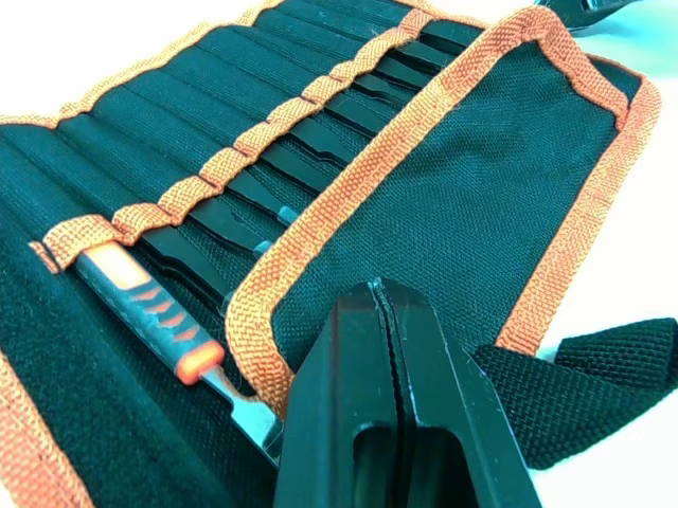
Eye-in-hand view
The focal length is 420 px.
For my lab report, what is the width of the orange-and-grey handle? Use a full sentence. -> The width of the orange-and-grey handle is 0.011 m.
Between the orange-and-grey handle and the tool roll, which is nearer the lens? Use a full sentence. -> Checking the tool roll against the orange-and-grey handle, the one with less depth is the orange-and-grey handle.
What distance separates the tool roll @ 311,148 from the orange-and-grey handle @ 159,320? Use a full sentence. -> In the real scene, the tool roll @ 311,148 and the orange-and-grey handle @ 159,320 are separated by 0.071 m, point to point.
